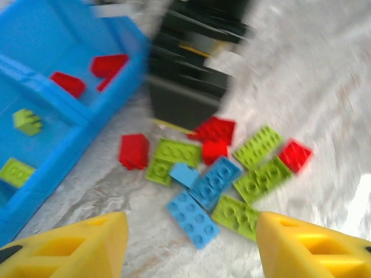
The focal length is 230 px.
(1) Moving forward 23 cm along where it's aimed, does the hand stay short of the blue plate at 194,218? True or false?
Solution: False.
